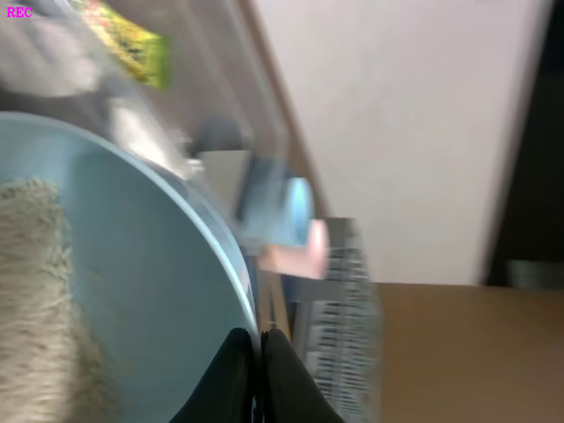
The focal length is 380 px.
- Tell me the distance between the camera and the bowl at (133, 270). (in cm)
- 12.9 centimetres
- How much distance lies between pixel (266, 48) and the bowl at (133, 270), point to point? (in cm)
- 52.7 centimetres
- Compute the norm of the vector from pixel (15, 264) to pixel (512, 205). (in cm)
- 99.8 centimetres
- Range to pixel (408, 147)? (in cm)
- 72.7 centimetres
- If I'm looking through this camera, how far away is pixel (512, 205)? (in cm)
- 90.9 centimetres
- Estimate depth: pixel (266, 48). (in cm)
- 58.1 centimetres
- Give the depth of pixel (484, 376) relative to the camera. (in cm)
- 107.7 centimetres
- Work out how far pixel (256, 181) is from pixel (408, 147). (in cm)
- 47.7 centimetres
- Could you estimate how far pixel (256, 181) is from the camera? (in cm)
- 33.4 centimetres
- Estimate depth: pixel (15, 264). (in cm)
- 12.6 centimetres
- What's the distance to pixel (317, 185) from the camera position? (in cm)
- 85.5 centimetres
